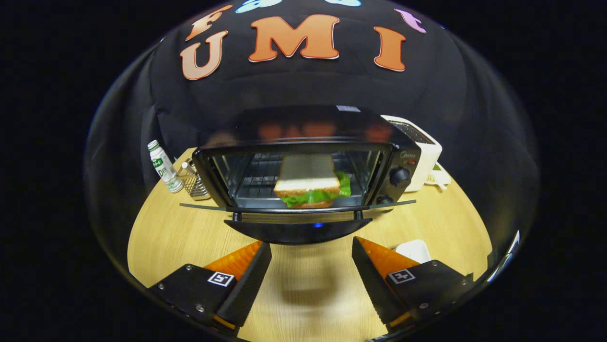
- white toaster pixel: x=424, y=152
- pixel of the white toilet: not found
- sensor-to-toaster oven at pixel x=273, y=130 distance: 0.206 m
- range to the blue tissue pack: not in this picture
